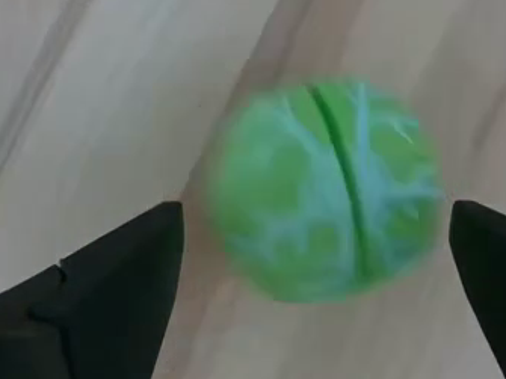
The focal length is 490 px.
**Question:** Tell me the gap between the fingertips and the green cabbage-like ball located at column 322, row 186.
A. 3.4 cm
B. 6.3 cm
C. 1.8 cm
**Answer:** C

